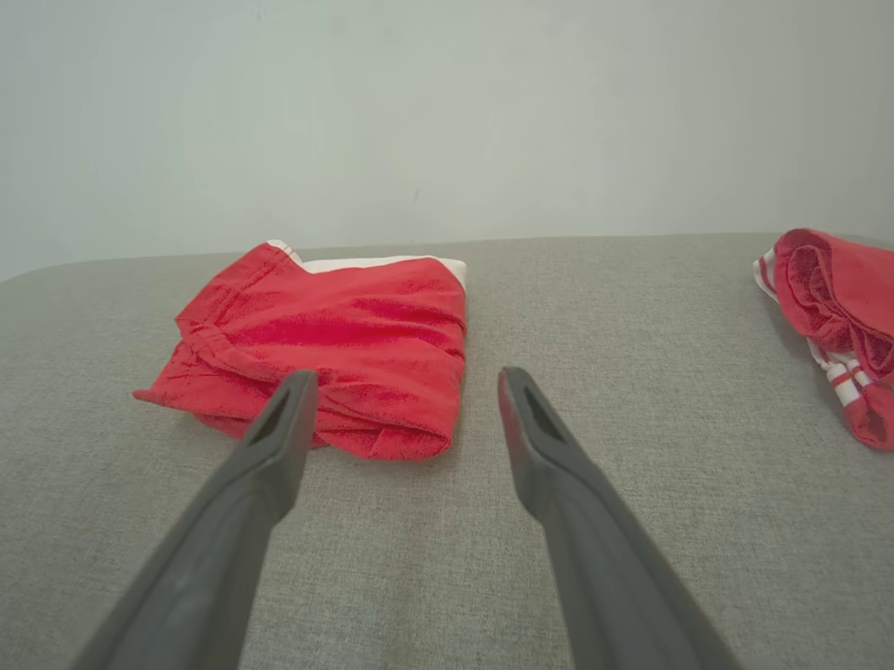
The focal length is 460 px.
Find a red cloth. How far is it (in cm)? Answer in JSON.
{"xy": [362, 324], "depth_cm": 24.3}
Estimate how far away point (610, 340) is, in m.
0.275
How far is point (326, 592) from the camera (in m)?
0.178
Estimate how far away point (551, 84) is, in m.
0.543
